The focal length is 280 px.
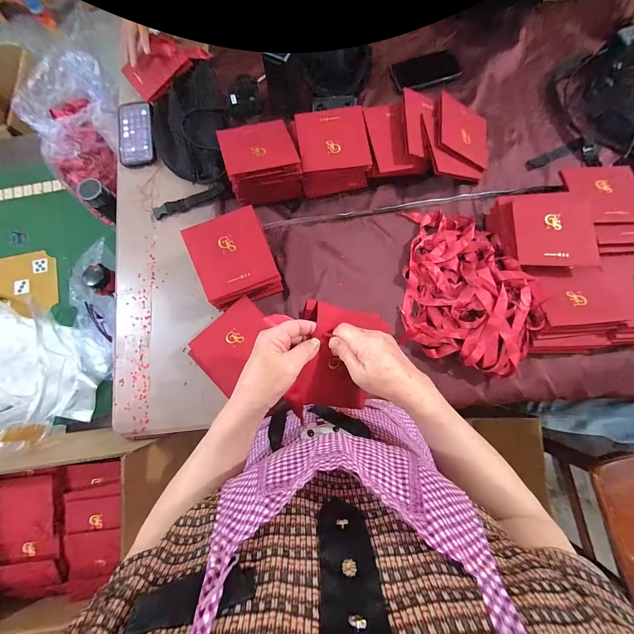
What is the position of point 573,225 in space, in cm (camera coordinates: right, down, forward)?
(48.5, -17.2, 51.9)

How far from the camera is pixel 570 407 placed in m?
0.835

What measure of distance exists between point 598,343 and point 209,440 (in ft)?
2.266

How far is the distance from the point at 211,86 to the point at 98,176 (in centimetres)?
41.2

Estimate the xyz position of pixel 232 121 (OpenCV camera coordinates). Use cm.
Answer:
(-19.5, -45.1, 63.7)

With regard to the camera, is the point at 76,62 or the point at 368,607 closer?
the point at 368,607

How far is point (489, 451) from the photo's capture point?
1.060 ft

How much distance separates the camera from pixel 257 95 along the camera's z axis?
0.622 m

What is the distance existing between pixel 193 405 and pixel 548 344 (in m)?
0.730

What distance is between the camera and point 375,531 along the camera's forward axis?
208 mm

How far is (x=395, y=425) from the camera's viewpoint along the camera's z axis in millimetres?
453

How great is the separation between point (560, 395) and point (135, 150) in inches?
41.33

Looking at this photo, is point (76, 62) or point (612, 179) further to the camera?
point (76, 62)

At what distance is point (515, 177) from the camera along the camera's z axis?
62.9cm

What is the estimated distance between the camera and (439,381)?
0.566 m

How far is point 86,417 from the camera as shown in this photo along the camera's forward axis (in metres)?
0.824

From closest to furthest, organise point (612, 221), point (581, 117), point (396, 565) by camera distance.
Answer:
point (396, 565), point (612, 221), point (581, 117)

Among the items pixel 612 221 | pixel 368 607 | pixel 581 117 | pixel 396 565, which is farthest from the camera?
pixel 581 117

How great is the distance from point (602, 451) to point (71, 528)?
1697mm

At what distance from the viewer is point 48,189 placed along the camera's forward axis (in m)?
0.921

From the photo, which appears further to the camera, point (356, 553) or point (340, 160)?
point (340, 160)

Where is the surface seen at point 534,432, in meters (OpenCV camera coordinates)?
(0.697, 0.369, 0.880)

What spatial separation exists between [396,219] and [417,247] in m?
0.076
